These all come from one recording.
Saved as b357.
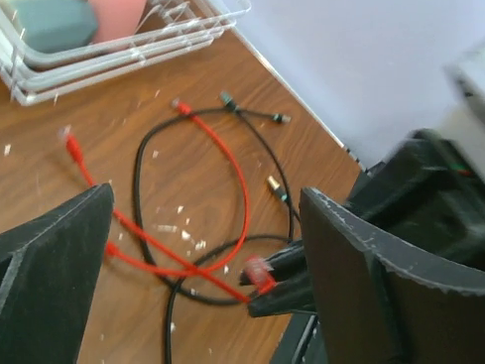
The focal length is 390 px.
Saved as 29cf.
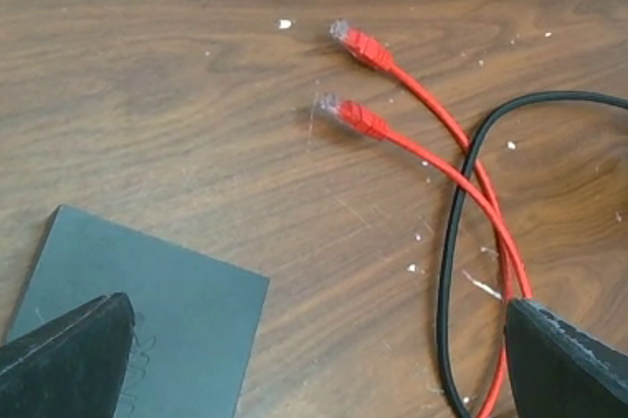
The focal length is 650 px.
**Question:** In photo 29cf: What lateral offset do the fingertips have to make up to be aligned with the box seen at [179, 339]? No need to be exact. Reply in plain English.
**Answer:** Measured sideways from the fingers, the position of the box seen at [179, 339] is 7 centimetres to the left.

